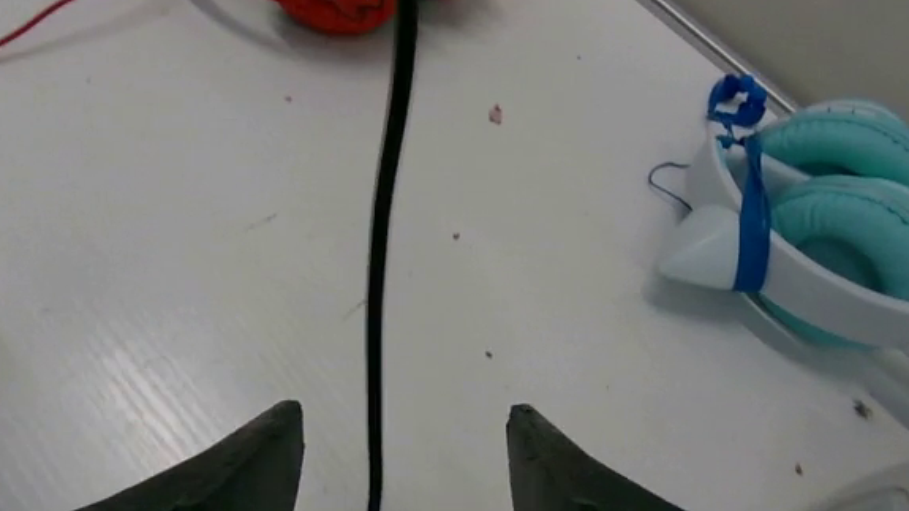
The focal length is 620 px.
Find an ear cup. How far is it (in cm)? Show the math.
Pixel: (852, 225)
Edges: (845, 176), (845, 279)
Size in the image = 279 - 176 = 103 px
Real size: about 4.8 cm
Distance from the camera = focal length * real size / size in the image = 620 * 4.8 / 103 = 28.9 cm
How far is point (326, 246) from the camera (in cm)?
30.3
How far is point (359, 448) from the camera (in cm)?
26.3
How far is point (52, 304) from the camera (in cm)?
26.5
